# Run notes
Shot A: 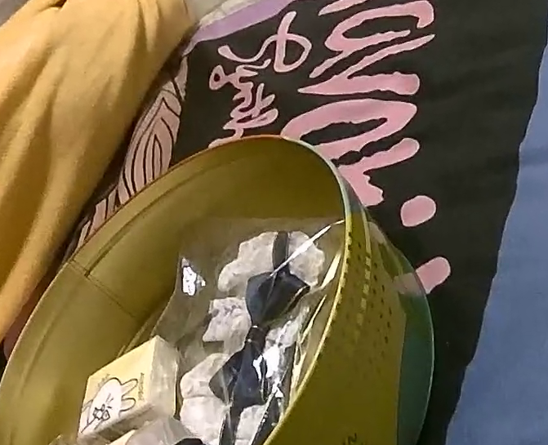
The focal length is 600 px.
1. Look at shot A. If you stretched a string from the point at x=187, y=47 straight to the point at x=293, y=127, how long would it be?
~45.2 centimetres
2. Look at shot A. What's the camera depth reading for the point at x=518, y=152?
~33.4 centimetres
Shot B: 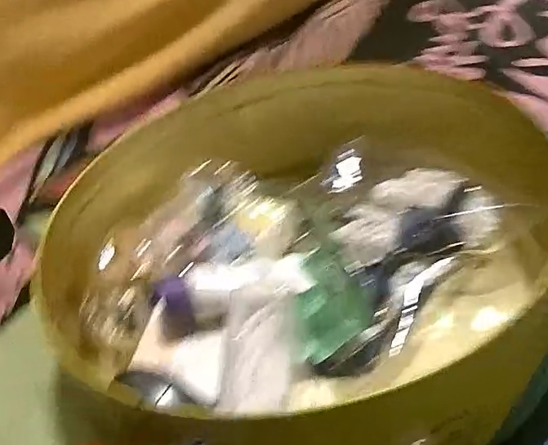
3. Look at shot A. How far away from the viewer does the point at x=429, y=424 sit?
~25.5 centimetres
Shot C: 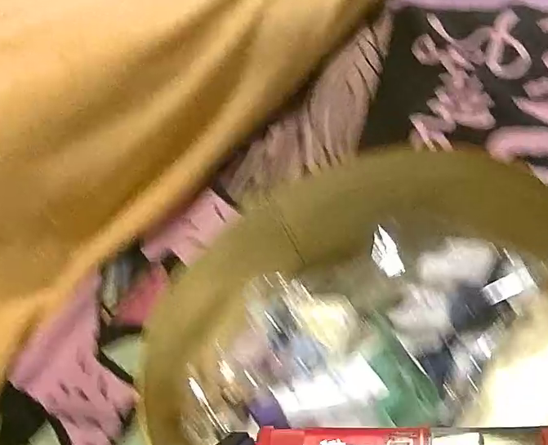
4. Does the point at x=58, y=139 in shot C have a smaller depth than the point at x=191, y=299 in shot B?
No
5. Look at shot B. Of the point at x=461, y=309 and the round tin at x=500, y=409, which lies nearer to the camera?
The round tin at x=500, y=409
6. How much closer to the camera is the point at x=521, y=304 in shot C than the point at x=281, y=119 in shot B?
8.5 centimetres
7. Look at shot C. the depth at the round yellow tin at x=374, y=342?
~37.1 centimetres
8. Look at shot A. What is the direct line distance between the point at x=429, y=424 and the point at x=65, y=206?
~50.1 centimetres
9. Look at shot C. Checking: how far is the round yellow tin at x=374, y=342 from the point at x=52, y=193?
~33.7 centimetres
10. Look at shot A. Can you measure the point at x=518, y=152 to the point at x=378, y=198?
~9.5 centimetres
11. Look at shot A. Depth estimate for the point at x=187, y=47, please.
~89.4 centimetres
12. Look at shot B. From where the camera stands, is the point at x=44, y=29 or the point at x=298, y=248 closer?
The point at x=298, y=248
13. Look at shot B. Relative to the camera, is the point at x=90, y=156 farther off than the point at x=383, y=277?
Yes
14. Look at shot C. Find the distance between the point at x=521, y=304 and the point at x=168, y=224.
~37.5 centimetres
